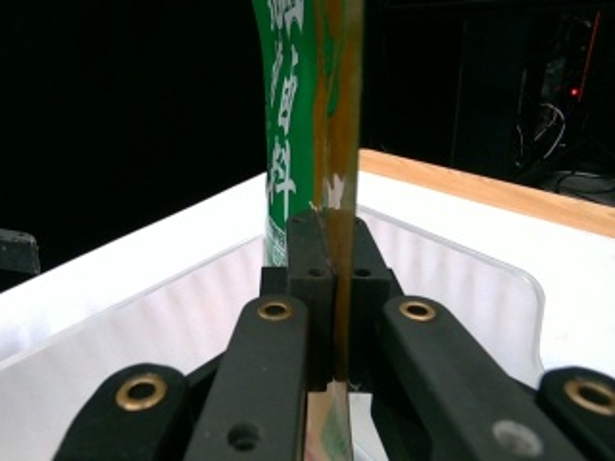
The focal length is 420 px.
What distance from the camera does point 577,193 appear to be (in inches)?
63.06

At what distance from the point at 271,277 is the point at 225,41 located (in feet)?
3.601

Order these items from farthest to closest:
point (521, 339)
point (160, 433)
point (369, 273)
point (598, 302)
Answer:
point (598, 302), point (521, 339), point (369, 273), point (160, 433)

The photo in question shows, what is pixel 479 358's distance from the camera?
0.061 meters

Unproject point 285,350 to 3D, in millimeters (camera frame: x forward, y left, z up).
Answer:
(63, 3, -18)

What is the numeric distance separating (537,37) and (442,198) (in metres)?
1.420

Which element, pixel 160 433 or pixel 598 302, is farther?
pixel 598 302

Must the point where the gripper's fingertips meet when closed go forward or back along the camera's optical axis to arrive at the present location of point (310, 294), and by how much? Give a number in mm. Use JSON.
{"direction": "back", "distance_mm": 32}

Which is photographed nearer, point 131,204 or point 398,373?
point 398,373

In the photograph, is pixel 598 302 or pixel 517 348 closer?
pixel 517 348

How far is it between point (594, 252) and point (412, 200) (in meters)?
0.158

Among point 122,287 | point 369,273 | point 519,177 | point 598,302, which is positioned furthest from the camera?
point 519,177

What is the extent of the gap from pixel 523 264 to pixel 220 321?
0.230 metres

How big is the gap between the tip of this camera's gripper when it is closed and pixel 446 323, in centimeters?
4.8

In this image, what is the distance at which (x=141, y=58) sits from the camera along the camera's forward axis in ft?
3.139

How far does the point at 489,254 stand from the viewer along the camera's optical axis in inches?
13.13

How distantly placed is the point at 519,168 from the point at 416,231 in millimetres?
1583

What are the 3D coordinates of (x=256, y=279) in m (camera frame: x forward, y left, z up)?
(0.225, 0.028, -0.026)

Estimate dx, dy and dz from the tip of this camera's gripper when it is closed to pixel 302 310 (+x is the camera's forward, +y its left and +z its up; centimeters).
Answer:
(-3.9, 0.4, -0.8)

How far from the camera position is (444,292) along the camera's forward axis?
0.646 ft

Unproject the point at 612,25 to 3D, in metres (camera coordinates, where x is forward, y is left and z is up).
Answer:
(1.508, -1.062, 0.716)

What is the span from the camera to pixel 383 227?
0.219m

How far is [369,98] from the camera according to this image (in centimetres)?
139.0

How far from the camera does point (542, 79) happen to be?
1578mm

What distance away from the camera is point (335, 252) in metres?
0.085

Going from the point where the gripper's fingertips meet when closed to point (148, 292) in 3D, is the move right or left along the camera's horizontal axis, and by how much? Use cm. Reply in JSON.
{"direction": "left", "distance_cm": 7.7}

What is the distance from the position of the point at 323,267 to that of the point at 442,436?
1.55 inches
